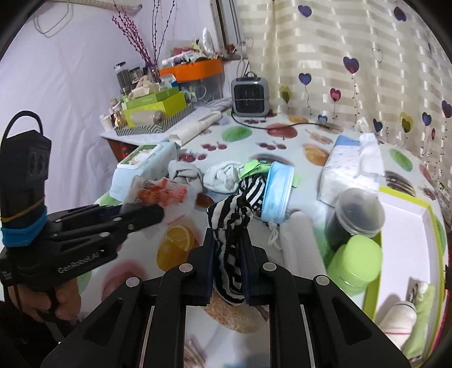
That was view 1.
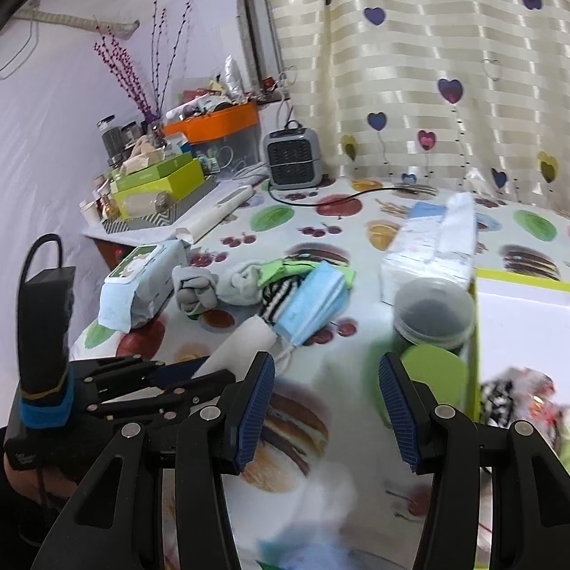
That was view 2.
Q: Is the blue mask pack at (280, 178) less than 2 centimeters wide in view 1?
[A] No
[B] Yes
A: [A] No
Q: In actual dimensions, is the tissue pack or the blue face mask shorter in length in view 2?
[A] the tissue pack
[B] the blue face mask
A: [B] the blue face mask
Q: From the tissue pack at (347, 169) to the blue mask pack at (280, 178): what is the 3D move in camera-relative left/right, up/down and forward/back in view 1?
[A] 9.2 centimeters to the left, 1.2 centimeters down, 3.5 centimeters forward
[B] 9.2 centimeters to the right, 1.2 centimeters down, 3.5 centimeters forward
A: [A] 9.2 centimeters to the left, 1.2 centimeters down, 3.5 centimeters forward
